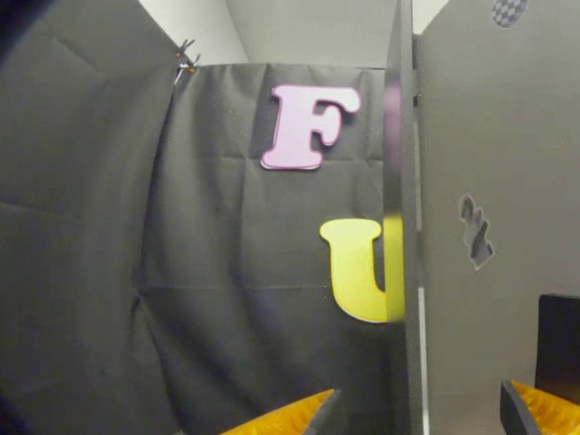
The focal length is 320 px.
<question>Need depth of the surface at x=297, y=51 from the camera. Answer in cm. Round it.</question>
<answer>The estimated depth of the surface at x=297, y=51 from the camera is 231 centimeters.</answer>
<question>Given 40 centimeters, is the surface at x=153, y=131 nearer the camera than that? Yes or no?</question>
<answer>No.</answer>
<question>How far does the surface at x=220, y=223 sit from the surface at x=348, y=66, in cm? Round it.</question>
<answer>The distance separating the surface at x=348, y=66 and the surface at x=220, y=223 is roughly 74 centimeters.</answer>
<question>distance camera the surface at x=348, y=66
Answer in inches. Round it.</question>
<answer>The surface at x=348, y=66 is at a depth of 40 inches.</answer>
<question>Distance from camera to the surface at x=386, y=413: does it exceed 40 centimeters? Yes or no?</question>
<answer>Yes.</answer>
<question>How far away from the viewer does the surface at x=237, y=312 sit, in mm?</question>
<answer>From the viewpoint of this photo, the surface at x=237, y=312 is 780 millimeters away.</answer>
